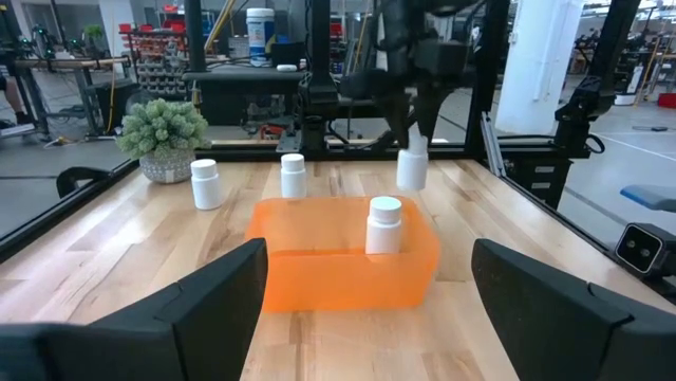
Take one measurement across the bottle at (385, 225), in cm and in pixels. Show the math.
Real size ≈ 3.8 cm
Opposite edges: (367, 225), (400, 225)
Apparent size = 400 - 367 = 33 px
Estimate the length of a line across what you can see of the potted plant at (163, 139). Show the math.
Real size ≈ 14.0 cm
Opposite edges: (140, 161), (195, 110)
Apparent size = sqrt((195 - 140)^2 + (161 - 110)^2) = 75 px
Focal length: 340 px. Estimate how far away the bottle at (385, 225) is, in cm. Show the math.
Distance from the camera = focal length * real size / apparent size = 340 * 3.8 / 33 = 39.2 cm
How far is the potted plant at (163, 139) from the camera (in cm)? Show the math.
Distance from the camera = focal length * real size / apparent size = 340 * 14.0 / 75 = 63.5 cm
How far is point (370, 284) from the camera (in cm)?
33.4
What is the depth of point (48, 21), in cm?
326.8
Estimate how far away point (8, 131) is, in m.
3.211
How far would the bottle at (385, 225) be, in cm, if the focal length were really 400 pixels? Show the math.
Distance from the camera = focal length * real size / apparent size = 400 * 3.8 / 33 = 46.1 cm
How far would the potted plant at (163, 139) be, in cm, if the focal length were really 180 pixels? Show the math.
Distance from the camera = focal length * real size / apparent size = 180 * 14.0 / 75 = 33.6 cm
